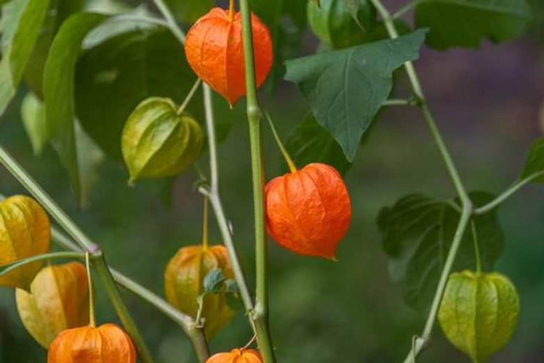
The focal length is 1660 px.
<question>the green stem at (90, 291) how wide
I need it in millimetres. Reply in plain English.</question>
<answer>Probably around 2 millimetres.</answer>
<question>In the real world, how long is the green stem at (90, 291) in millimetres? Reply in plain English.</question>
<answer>About 37 millimetres.</answer>
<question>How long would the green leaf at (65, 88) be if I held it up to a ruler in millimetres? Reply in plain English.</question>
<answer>About 103 millimetres, I think.</answer>
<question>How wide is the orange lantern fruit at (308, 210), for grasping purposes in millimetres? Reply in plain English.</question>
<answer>44 millimetres wide.</answer>
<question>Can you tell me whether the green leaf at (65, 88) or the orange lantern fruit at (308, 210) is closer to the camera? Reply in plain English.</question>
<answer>It looks like the orange lantern fruit is nearer.</answer>
